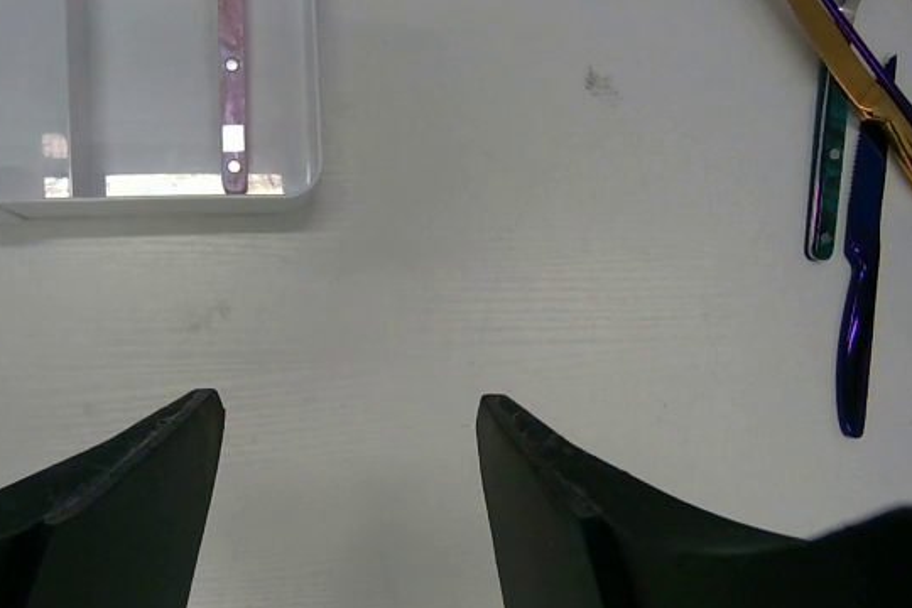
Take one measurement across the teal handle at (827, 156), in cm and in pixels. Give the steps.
True span: about 9.6 cm
Opposite edges: (819, 261), (834, 83)
Span in the image = sqrt((834 - 819)^2 + (261 - 83)^2) = 179 px
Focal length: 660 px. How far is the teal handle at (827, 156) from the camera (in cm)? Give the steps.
Depth = focal length * true span / span in the image = 660 * 9.6 / 179 = 35.4 cm
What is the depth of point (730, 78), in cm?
35.1
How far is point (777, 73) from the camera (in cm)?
35.5
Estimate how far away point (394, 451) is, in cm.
32.0
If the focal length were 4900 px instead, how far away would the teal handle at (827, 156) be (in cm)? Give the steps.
Depth = focal length * true span / span in the image = 4900 * 9.6 / 179 = 262.8 cm
